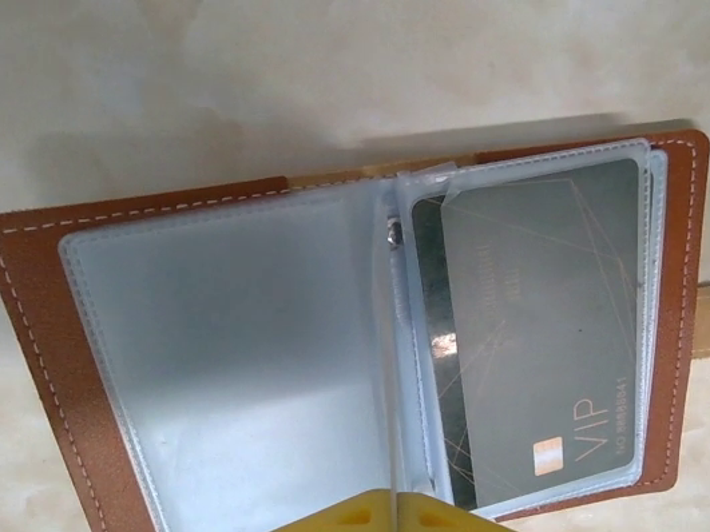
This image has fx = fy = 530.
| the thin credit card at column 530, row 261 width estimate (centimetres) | 5.3 |
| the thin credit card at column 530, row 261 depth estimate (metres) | 0.121 |
